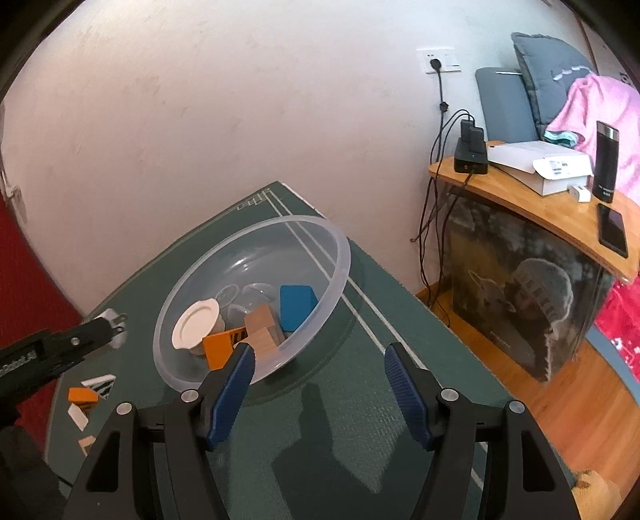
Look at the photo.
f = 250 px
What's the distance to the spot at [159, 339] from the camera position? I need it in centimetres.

20.9 cm.

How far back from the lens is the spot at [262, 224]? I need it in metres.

0.304 m.

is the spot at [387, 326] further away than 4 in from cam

Yes.

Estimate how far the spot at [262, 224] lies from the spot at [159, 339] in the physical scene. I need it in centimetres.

18.6 cm.

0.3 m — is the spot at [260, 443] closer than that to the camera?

Yes.

